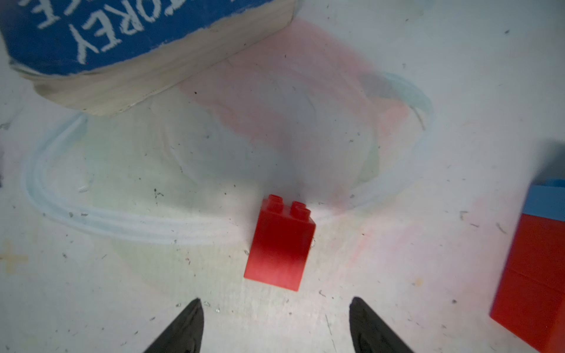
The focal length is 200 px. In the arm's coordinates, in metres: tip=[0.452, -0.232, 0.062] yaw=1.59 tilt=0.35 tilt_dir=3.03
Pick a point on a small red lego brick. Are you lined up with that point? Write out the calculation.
Small red lego brick: pixel (279, 247)
Going straight down, the gripper lands at: (275, 279)
Offset right in the picture ≈ 0.003 m
Offset up in the picture ≈ 0.018 m
Picture right, in the arm's axes = (cos(yaw), sin(yaw)) = (cos(1.59), sin(1.59)) = (-0.019, 1.000)
Picture up, in the arm's axes = (-sin(yaw), cos(yaw)) = (-1.000, -0.019)
Move = offset right × picture right + offset up × picture up = 0.003 × (-0.019, 1.000) + 0.018 × (-1.000, -0.019) = (-0.018, 0.003) m
Goal = tip + move = (0.452, -0.232) + (-0.018, 0.003) = (0.434, -0.229) m
Length of the move = √((-0.018)² + 0.003²) = 0.018 m
Lined up (within 0.02 m)? 0.018 < 0.02, so yes
